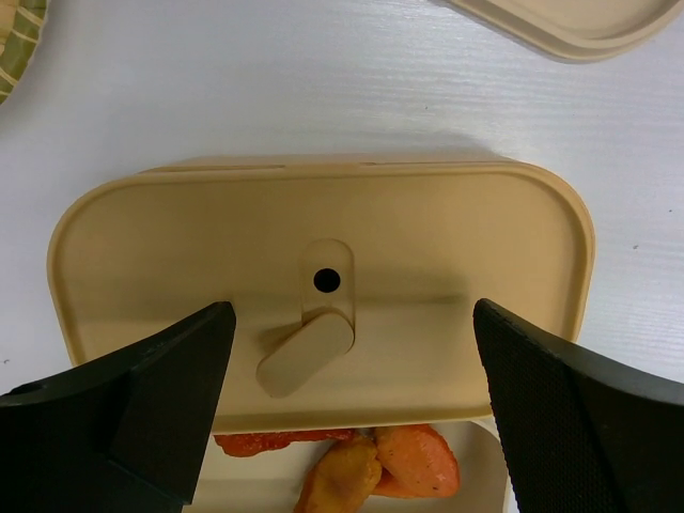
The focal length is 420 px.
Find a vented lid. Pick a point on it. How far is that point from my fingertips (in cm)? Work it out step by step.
Where the fingertips would meet: pixel (350, 311), depth ~ 14.9 cm
Vented lid: pixel (322, 224), depth ~ 14.3 cm
Forward = object depth - fingertip depth = 14.3 - 14.9 = -0.6 cm
Right of the fingertips ~ -1.0 cm
Down from the fingertips ~ -3.0 cm
Distance = sqrt(forward**2 + right**2 + down**2) = sqrt((-0.6)**2 + (-1.0)**2 + (-3.0)**2) = 3.2 cm
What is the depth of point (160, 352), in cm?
9.6
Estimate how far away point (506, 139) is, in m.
0.180
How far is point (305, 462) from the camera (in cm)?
23.6
